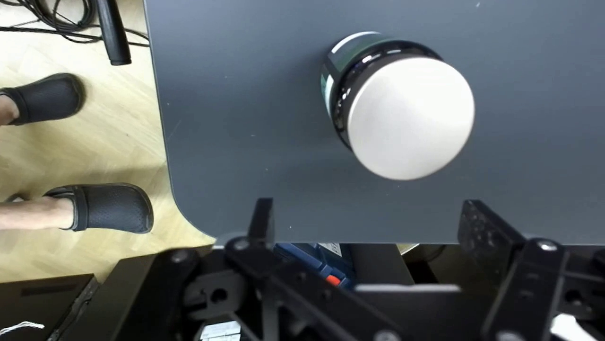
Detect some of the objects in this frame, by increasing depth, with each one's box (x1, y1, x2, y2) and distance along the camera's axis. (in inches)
1. black cylindrical handle: [97, 0, 131, 65], 15.9 in
2. black cable: [0, 0, 149, 47], 35.0 in
3. blue tool case: [274, 243, 355, 288], 38.6 in

